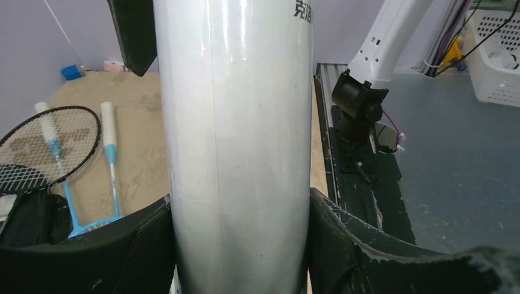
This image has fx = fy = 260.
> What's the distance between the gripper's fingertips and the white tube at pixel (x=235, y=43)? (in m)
0.089 m
